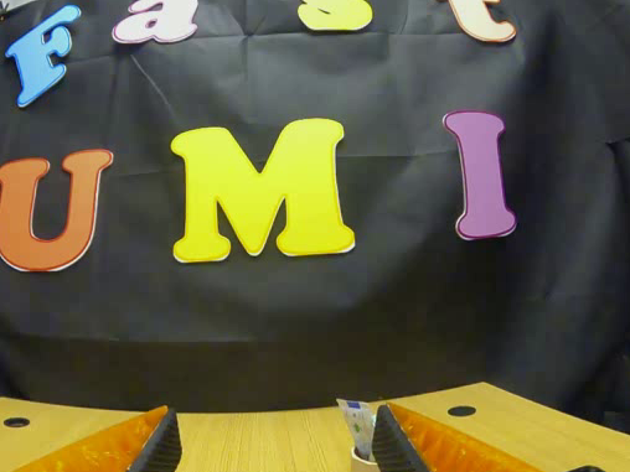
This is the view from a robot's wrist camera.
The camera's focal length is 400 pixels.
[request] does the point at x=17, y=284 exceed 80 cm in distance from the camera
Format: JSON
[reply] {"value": false}
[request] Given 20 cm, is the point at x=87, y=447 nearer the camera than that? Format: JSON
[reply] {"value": true}
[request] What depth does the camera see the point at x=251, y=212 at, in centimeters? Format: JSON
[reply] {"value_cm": 64.3}
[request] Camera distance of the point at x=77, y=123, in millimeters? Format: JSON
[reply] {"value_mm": 614}
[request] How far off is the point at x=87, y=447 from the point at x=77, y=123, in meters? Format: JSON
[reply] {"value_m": 0.715}
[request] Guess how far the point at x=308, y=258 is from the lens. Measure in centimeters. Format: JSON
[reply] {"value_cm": 65.1}
